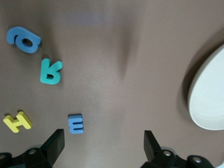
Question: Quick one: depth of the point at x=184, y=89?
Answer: roughly 246 mm

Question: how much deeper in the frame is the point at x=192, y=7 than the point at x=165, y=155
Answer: roughly 78 mm

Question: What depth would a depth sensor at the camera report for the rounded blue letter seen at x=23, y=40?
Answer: roughly 161 mm

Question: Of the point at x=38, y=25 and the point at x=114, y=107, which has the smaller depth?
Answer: the point at x=38, y=25

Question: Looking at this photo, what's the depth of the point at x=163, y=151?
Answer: roughly 107 mm

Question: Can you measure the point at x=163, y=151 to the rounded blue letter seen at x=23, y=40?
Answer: roughly 189 mm

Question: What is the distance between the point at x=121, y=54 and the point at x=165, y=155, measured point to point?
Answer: roughly 138 mm

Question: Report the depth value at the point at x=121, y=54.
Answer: roughly 194 mm

